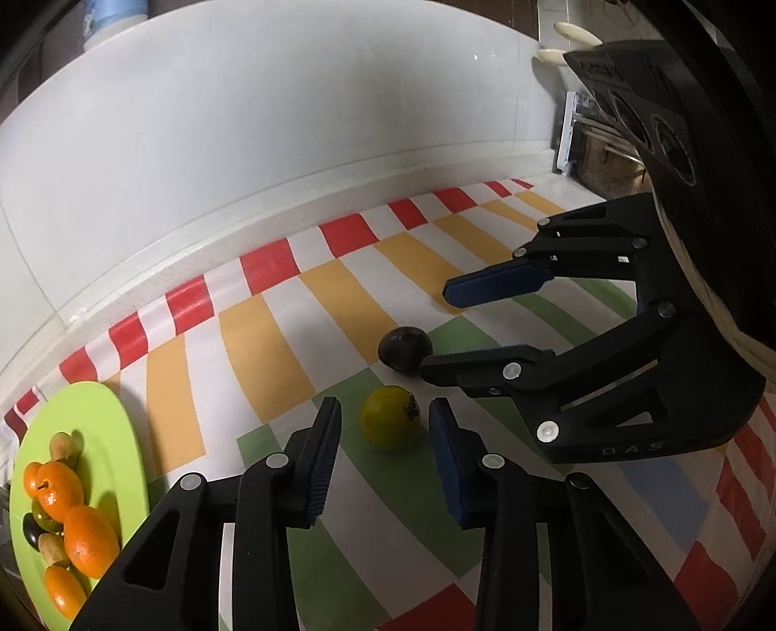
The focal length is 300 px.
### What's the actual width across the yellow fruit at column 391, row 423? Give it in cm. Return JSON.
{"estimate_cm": 2.6}

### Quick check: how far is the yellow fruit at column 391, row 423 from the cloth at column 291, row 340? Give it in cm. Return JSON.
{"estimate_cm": 9.2}

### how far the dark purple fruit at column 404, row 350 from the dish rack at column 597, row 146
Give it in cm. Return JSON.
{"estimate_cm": 47.0}

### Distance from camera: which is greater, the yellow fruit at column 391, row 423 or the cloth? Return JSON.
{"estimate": "cloth"}

